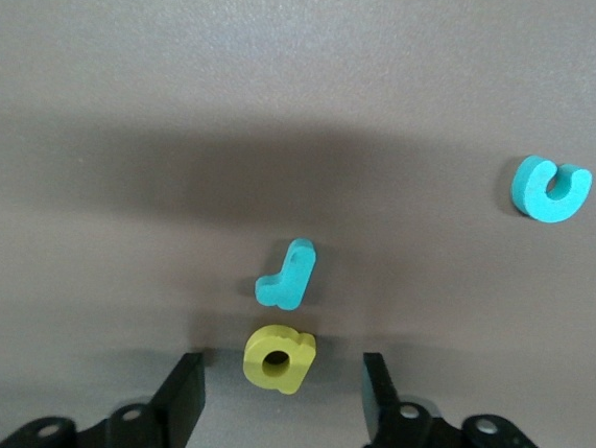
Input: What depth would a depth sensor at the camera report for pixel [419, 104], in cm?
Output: 13.0 cm
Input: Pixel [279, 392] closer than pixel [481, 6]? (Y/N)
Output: N
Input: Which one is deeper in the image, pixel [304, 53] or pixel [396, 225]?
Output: pixel [396, 225]
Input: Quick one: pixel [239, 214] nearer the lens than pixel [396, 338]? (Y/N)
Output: Y
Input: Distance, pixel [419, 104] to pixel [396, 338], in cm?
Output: 8.9 cm
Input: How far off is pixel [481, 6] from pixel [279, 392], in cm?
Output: 15.6 cm
